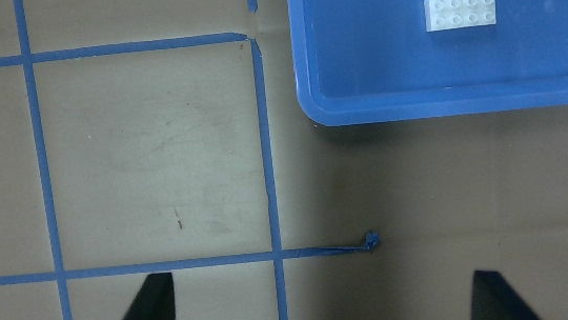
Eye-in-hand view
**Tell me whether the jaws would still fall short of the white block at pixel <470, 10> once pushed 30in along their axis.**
nope

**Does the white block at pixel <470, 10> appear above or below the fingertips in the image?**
above

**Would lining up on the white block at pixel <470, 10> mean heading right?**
yep

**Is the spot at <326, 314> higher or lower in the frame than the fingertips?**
lower

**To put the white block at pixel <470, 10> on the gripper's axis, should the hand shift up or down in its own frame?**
up

